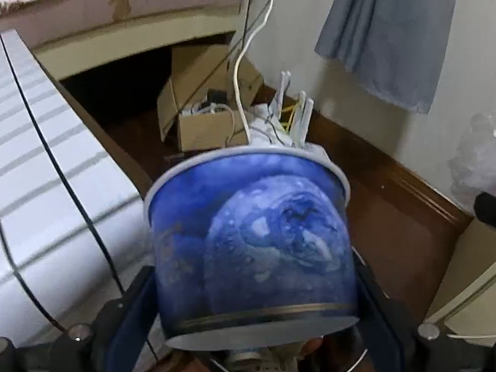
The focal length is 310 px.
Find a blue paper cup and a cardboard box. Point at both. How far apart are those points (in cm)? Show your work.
Blue paper cup: at (249, 227), depth ≈ 8.4 cm
Cardboard box: at (201, 69), depth ≈ 94.8 cm
Gap across the image ≈ 43.5 cm
Depth gap = 94.8 - 8.4 = 86.4 cm
Distance = √(gap across the image² + depth gap²) = √(43.5² + 86.4²) = 96.7 cm
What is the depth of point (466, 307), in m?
0.435
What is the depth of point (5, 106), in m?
0.197
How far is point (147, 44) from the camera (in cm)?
71.5
